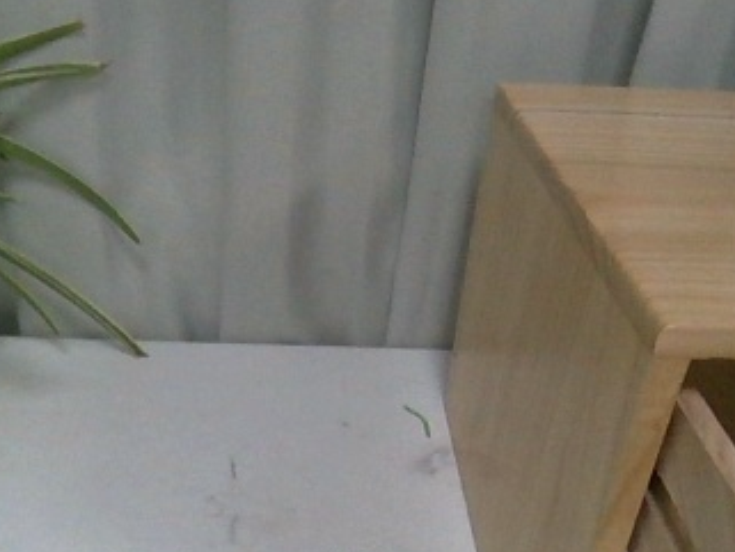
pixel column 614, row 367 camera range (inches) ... 12.1
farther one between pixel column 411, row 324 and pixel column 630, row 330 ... pixel column 411, row 324
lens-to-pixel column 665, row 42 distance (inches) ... 21.5
